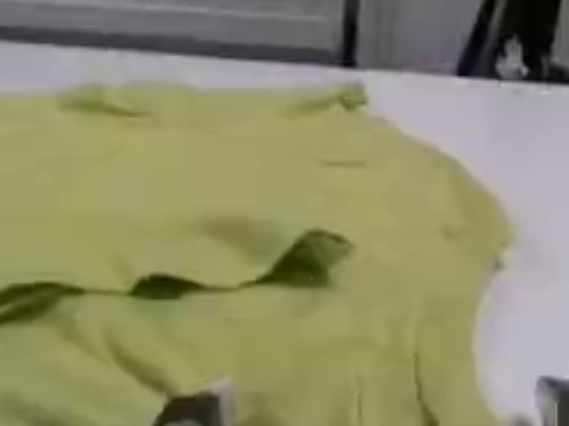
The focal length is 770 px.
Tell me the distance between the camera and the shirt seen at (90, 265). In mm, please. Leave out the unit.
297
